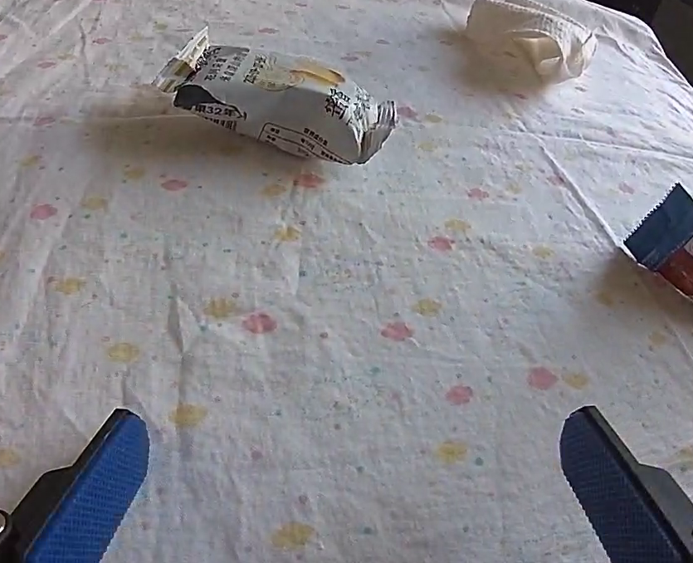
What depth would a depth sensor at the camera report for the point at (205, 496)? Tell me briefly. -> Looks like 0.110 m.
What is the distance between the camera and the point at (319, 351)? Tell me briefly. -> Looks like 0.142 m.
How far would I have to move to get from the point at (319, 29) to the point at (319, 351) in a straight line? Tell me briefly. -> Around 0.223 m, point to point.
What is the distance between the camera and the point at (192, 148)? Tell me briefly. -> Somewhere near 0.190 m.
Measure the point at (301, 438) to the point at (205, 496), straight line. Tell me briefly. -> ~0.029 m
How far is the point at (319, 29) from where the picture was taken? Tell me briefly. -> 0.284 m, roughly.
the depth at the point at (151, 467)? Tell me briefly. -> The camera is 0.112 m from the point at (151, 467).
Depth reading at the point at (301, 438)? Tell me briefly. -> Approximately 0.125 m.
